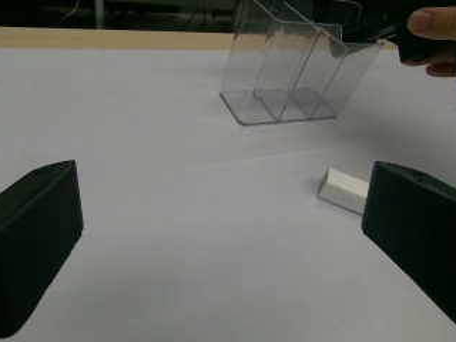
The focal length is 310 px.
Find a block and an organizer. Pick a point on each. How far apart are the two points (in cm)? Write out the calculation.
Block: pixel (341, 190), depth ≈ 24.4 cm
Organizer: pixel (288, 70), depth ≈ 27.2 cm
Offset across the image ≈ 10.9 cm
Depth offset = 27.2 - 24.4 = 2.8 cm
Distance = √(offset across the image² + depth offset²) = √(10.9² + 2.8²) = 11.3 cm
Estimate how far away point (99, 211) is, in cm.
20.7
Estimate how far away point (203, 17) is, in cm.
201.0
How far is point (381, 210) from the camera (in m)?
0.092
